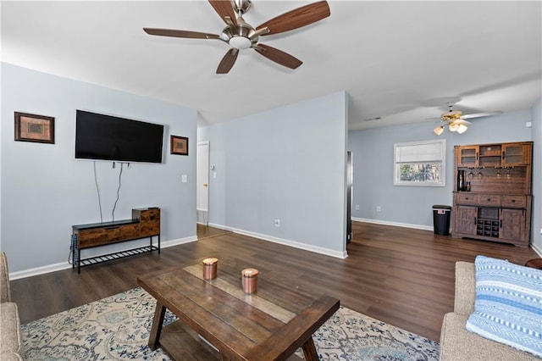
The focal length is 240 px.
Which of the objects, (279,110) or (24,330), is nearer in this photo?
(24,330)

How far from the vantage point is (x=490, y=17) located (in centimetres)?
193

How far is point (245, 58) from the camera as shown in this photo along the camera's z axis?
2.64 metres

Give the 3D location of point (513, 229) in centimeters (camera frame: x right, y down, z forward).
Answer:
(446, 90, 439)

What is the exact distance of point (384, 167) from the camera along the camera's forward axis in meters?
6.27

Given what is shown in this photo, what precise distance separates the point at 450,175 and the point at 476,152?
2.33 ft

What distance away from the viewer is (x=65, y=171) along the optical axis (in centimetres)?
318

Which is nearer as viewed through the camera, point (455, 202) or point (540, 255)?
point (540, 255)

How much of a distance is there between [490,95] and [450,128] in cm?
69

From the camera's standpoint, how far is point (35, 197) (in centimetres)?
296

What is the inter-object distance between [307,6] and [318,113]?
2526 mm

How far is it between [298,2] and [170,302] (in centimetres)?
226

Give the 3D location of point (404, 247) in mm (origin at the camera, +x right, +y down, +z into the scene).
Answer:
(2343, 1183, 4191)

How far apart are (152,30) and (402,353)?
289 cm

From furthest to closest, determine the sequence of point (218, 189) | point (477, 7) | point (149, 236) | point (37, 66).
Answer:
point (218, 189) → point (149, 236) → point (37, 66) → point (477, 7)

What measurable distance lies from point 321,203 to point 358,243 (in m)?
1.26

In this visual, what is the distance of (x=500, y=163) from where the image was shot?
15.3ft

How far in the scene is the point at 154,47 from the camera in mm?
2441

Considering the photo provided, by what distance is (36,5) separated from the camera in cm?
186

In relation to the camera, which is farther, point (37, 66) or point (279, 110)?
point (279, 110)

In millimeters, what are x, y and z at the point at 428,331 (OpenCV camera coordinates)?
(1272, 1218, 1922)

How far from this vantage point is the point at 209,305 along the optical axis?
140cm

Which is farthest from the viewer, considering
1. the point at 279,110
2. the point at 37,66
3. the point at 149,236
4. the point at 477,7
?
the point at 279,110
